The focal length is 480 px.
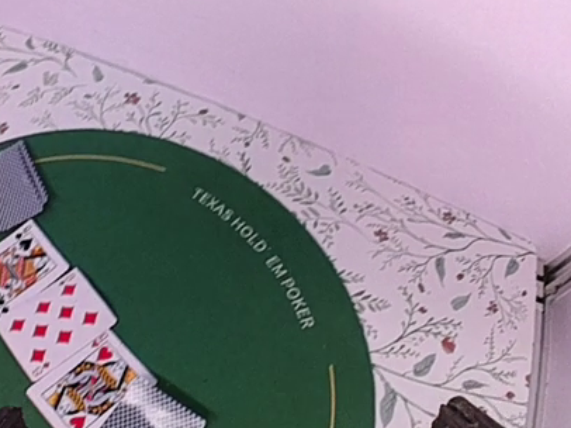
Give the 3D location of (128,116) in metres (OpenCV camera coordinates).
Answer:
(-0.162, -0.102, 0.473)

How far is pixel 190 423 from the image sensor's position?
12.85 inches

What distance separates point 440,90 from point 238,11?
19.8 cm

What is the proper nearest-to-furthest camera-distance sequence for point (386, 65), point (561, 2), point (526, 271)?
point (561, 2) < point (386, 65) < point (526, 271)

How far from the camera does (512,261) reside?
0.499 meters

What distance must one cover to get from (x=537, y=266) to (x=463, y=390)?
0.681ft

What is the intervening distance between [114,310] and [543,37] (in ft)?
1.353

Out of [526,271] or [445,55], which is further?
[526,271]

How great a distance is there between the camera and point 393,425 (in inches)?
14.65

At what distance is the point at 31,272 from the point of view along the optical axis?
0.359 metres

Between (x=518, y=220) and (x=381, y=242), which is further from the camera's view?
(x=518, y=220)

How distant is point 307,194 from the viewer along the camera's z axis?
47.5cm

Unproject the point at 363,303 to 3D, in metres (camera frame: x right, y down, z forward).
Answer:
(0.071, 0.080, 0.426)

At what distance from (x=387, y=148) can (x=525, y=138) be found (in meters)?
0.143

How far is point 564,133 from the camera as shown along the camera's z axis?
1.301ft

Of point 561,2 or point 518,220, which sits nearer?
point 561,2

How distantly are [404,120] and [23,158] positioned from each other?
0.370m

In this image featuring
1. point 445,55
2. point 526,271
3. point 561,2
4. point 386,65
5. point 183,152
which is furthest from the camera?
point 526,271

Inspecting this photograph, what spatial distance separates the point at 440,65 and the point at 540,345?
1.057 ft

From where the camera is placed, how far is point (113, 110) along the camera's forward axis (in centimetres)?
47.2

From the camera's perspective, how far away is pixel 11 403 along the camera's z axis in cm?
30.2

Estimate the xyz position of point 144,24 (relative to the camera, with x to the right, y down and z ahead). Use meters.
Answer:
(-0.143, -0.196, 0.453)

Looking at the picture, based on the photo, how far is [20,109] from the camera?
0.444m
